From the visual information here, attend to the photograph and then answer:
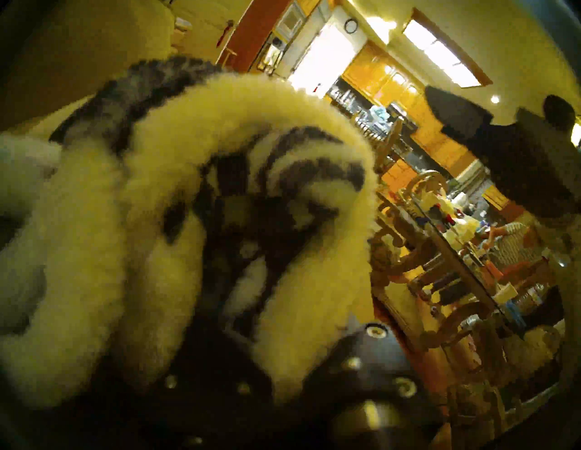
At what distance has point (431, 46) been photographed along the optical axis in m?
2.863

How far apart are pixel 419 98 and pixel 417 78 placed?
429mm

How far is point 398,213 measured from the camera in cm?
184.7

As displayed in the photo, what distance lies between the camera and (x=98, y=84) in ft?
1.017

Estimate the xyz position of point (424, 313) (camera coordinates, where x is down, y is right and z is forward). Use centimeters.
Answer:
(80.7, 124.3, 189.6)

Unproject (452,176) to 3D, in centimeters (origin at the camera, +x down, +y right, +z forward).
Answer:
(-117.5, 388.6, 483.9)

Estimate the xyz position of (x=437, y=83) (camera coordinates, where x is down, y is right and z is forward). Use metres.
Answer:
(-2.984, 3.086, 3.987)

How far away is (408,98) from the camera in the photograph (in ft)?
14.745

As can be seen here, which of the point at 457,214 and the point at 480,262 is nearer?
the point at 480,262

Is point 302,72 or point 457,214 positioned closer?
point 457,214

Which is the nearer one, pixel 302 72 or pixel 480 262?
pixel 480 262

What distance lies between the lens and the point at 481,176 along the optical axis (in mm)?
4104

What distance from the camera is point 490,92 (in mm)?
2764

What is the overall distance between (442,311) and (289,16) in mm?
4104

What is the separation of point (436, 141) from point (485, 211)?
1986 mm

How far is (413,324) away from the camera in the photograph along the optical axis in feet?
5.238

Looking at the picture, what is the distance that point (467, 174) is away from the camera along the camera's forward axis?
14.246 ft

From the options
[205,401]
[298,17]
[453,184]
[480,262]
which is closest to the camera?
[205,401]

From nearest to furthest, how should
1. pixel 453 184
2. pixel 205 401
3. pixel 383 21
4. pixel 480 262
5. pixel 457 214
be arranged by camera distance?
1. pixel 205 401
2. pixel 480 262
3. pixel 457 214
4. pixel 383 21
5. pixel 453 184

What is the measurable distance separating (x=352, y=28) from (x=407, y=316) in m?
5.174

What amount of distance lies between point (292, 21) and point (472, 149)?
12.406 ft

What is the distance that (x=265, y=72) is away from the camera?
3.149 m

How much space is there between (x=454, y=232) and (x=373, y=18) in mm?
4266
